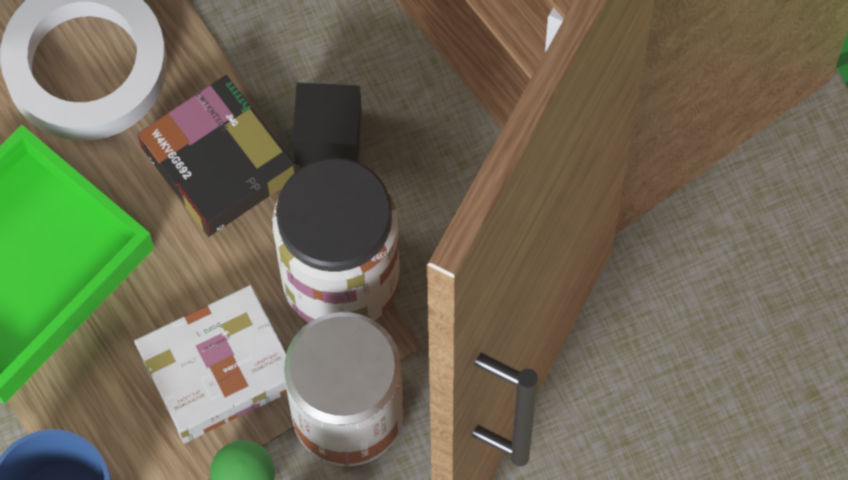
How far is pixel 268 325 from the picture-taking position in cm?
183.9

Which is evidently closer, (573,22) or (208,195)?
(573,22)

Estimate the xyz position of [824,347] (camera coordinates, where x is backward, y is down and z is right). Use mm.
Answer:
(-1864, 72, 270)

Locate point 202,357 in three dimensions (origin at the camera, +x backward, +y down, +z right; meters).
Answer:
(-1.832, 0.078, -0.147)

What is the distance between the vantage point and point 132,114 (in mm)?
1904

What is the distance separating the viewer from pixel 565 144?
4.691 feet

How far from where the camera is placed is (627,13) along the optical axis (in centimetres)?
142.2

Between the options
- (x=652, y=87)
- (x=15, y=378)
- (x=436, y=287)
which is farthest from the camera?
(x=15, y=378)

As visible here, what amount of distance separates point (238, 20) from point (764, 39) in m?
0.405

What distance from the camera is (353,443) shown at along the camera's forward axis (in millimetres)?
1780

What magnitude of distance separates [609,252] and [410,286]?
0.137 meters

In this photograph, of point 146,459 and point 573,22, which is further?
point 146,459

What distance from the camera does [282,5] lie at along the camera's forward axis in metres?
1.952

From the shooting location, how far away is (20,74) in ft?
6.254

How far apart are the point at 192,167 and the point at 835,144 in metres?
0.444

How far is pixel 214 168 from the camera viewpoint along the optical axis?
1879mm

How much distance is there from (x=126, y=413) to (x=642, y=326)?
1.155 feet
